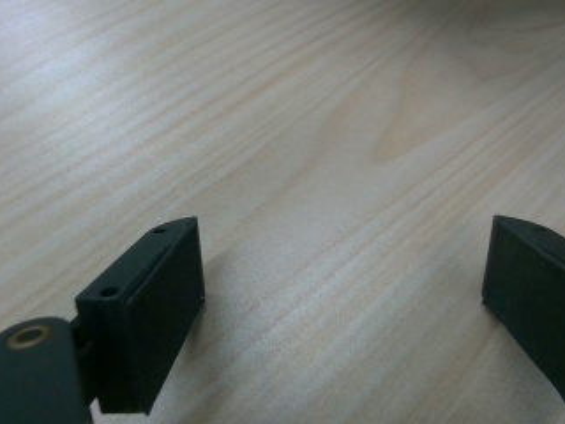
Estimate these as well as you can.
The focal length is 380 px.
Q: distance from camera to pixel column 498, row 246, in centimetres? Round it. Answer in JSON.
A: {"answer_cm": 8}
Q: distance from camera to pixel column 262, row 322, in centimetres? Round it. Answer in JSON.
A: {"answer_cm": 11}
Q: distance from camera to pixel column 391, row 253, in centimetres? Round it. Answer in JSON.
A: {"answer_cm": 11}
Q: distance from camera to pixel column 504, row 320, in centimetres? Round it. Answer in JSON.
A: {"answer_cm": 9}
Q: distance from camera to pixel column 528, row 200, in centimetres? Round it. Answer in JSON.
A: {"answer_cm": 12}
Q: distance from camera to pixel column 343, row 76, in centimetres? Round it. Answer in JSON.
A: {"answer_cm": 15}
